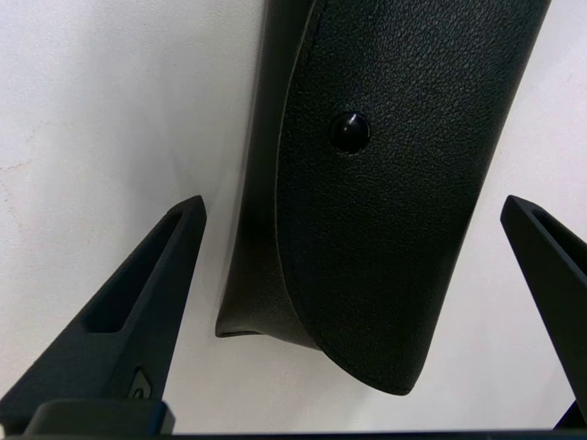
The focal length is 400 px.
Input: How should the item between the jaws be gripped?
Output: Gently, across its narrow width
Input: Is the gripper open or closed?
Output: Open
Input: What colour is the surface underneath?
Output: White or off-white
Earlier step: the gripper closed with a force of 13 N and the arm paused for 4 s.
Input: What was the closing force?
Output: The closing force was 13 N.
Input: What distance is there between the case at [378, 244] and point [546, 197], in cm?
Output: 10.6
